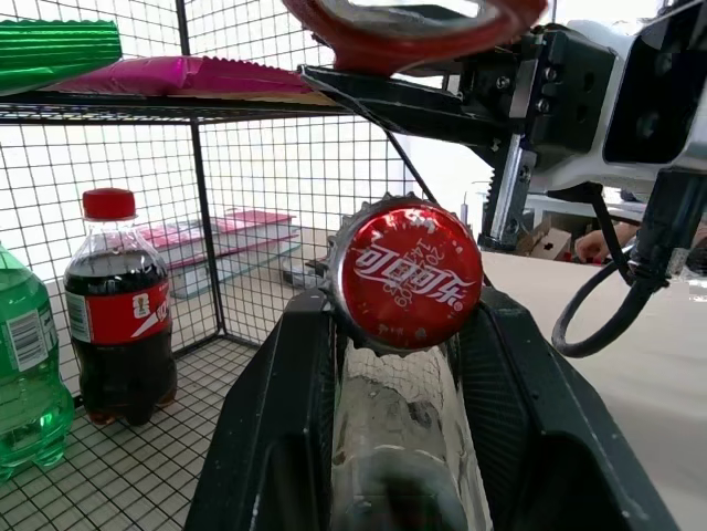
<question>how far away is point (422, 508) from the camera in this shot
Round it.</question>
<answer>7 centimetres</answer>
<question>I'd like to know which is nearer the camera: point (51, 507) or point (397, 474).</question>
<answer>point (397, 474)</answer>
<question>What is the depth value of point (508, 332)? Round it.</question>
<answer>7 centimetres</answer>
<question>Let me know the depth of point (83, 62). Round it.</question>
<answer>12 centimetres</answer>
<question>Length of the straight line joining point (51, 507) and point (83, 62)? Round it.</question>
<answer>24 centimetres</answer>
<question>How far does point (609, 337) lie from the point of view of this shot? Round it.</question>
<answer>15 centimetres</answer>
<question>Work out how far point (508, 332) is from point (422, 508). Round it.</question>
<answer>3 centimetres</answer>
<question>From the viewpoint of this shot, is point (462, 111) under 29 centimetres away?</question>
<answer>yes</answer>
